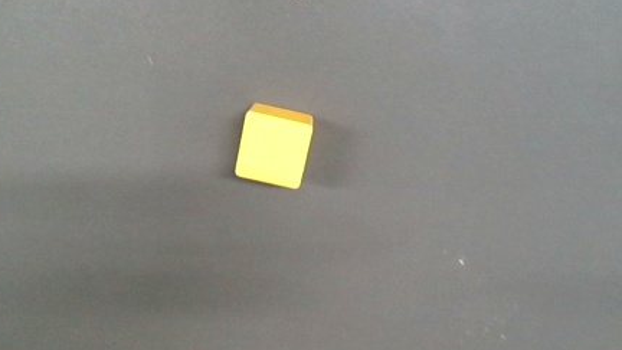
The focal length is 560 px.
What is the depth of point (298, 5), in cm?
42.4
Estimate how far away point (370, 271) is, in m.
0.490
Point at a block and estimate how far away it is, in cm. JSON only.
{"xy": [275, 147], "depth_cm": 40.9}
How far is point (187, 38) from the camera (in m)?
0.436
